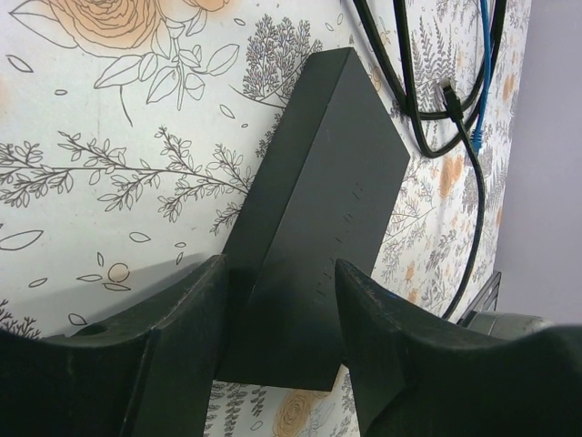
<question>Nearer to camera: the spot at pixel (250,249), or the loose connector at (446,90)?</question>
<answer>spot at pixel (250,249)</answer>
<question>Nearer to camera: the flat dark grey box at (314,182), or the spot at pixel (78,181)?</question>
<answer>spot at pixel (78,181)</answer>
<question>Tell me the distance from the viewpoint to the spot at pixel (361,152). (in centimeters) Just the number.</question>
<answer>18.6</answer>
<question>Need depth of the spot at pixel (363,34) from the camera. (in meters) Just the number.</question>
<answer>0.219</answer>
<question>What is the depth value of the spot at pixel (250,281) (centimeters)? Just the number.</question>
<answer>14.3</answer>
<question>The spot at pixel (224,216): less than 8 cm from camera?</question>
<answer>No</answer>
